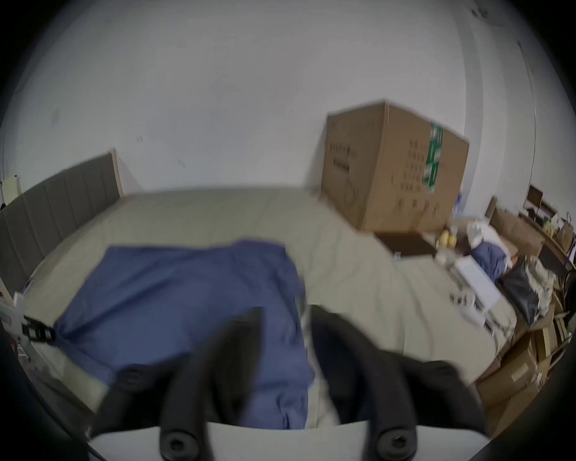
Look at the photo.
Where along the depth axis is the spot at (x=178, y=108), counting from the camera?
800 millimetres.
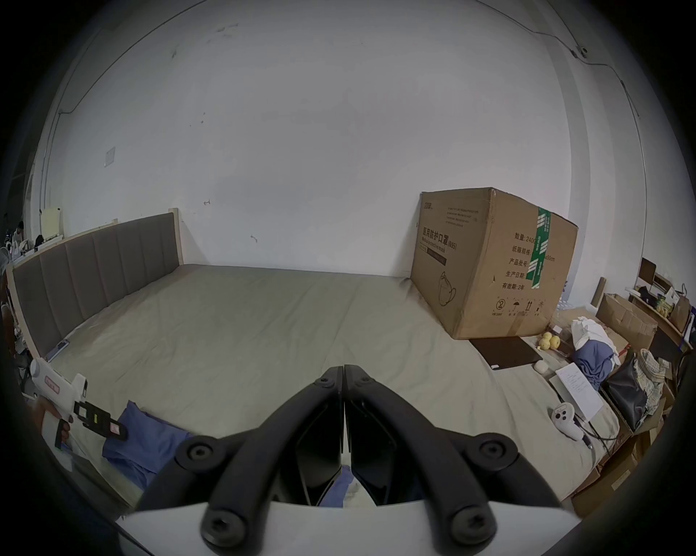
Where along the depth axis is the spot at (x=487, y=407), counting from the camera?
347 millimetres.
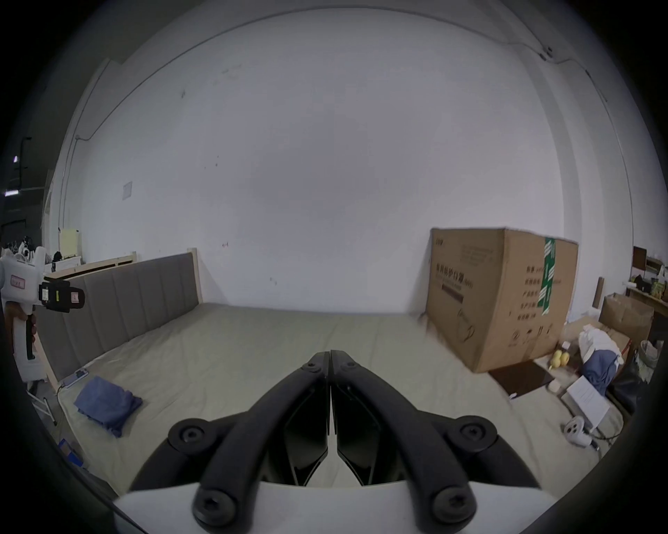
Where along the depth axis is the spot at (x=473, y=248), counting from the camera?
615 millimetres.
